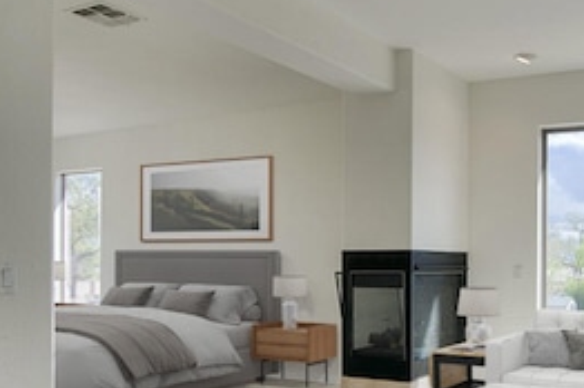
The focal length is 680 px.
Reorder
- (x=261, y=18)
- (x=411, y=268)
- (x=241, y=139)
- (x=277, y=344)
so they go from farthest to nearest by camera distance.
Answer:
(x=241, y=139) → (x=277, y=344) → (x=411, y=268) → (x=261, y=18)

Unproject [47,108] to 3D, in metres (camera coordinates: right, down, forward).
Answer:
(-0.92, -0.32, 3.05)

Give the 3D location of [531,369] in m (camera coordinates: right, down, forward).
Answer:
(1.72, 1.27, 4.57)

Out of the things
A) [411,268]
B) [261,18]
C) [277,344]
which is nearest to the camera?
[261,18]

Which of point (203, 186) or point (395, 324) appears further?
point (203, 186)

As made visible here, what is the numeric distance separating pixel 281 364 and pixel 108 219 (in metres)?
3.27

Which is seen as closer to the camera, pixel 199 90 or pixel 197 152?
pixel 199 90

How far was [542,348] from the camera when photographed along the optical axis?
15.3 feet

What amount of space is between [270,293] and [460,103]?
288 cm

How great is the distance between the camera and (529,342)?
15.7ft

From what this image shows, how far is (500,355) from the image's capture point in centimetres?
454

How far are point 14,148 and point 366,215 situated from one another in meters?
3.00

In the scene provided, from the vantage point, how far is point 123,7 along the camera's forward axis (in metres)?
4.81

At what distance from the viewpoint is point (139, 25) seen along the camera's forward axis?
513cm

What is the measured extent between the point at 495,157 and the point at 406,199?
4.18 ft

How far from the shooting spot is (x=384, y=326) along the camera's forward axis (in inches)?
208

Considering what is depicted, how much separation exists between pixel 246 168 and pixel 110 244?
235 centimetres

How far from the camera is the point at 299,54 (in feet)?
14.9

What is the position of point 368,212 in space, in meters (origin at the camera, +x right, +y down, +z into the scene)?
(0.63, 0.16, 5.41)

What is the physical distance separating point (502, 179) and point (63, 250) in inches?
242

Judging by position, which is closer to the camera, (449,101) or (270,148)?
(449,101)

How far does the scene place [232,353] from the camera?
6.50 m

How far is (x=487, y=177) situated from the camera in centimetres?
597
